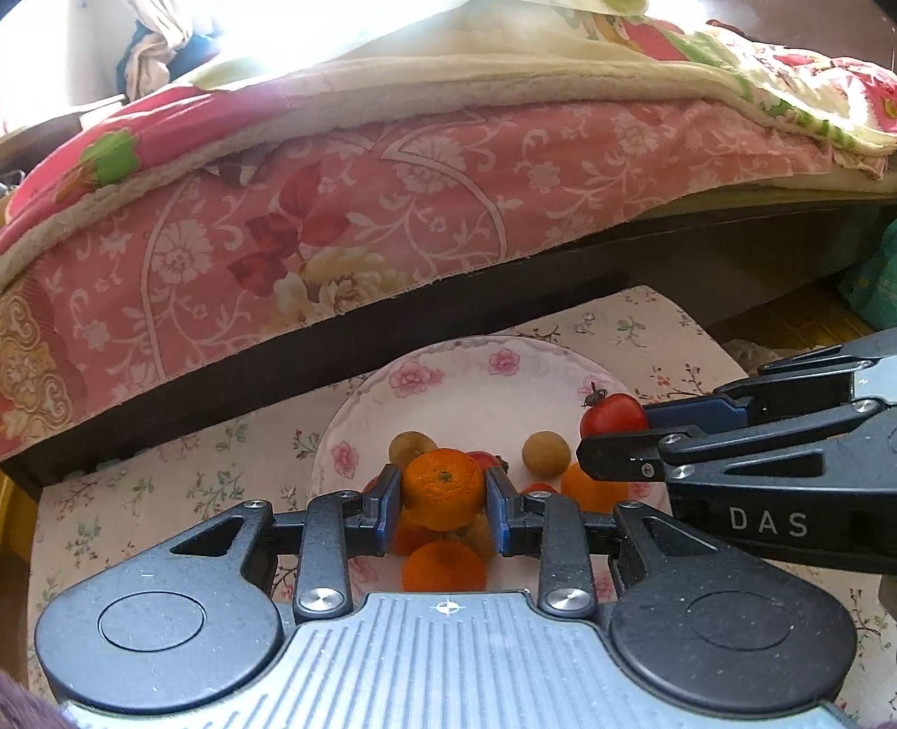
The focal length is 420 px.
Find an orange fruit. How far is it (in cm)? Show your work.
Pixel: (443, 484)
Opposite edges: (443, 448), (443, 531)
Apparent size = 531 − 448 = 83 px
Physical size ≈ 2.9 cm
Distance from the camera = focal length × physical size ÷ apparent size = 420 × 2.9 ÷ 83 = 14.7 cm
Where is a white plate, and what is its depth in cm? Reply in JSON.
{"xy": [477, 393], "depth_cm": 25.7}
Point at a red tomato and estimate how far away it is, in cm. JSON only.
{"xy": [618, 414], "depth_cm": 15.2}
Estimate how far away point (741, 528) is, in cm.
7.6
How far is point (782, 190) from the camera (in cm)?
34.9
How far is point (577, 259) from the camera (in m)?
0.30
